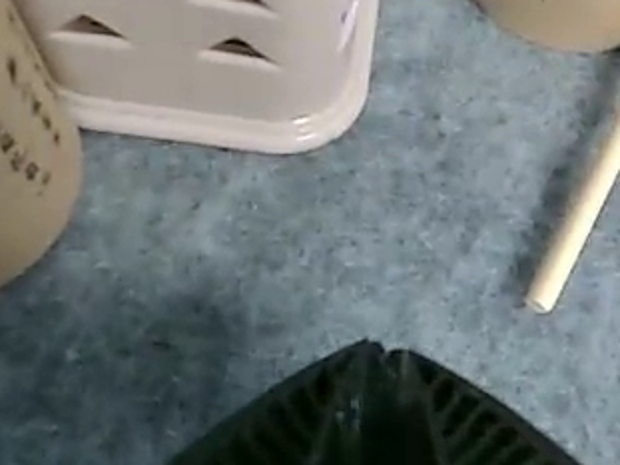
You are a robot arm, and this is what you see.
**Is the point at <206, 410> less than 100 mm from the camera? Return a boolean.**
False

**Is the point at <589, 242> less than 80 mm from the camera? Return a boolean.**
False

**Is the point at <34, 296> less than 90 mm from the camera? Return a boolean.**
False

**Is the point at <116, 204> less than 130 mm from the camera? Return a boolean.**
False

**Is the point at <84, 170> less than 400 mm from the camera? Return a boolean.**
True

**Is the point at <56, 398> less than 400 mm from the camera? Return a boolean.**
True

